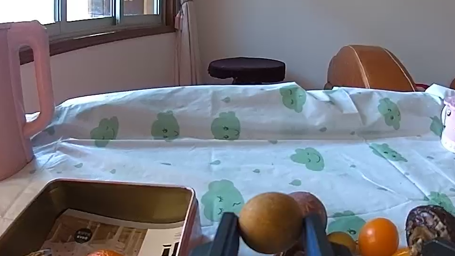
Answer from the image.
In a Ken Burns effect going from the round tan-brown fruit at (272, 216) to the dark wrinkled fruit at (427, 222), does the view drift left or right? right
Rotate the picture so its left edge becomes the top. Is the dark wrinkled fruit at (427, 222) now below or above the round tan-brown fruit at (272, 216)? below
